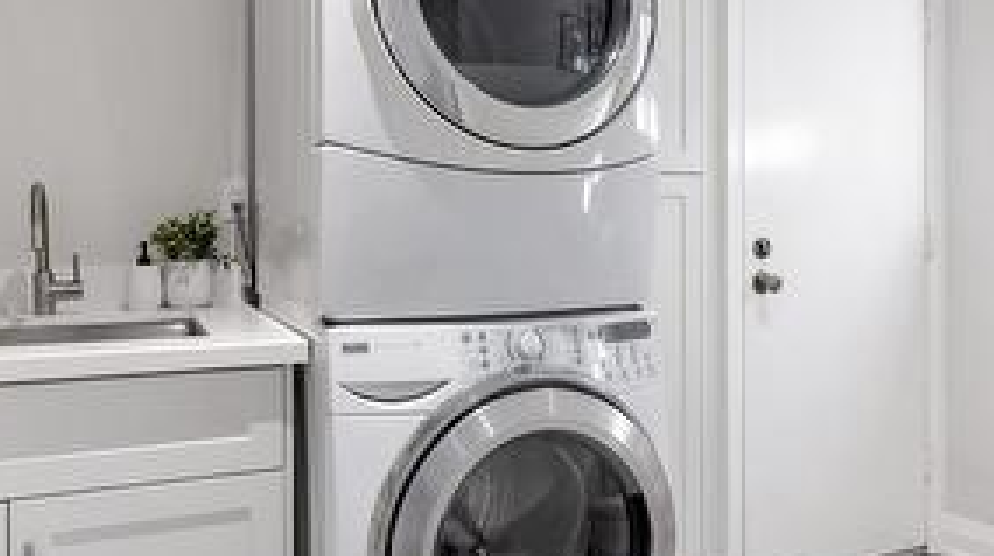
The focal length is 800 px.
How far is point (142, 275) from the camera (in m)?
1.972
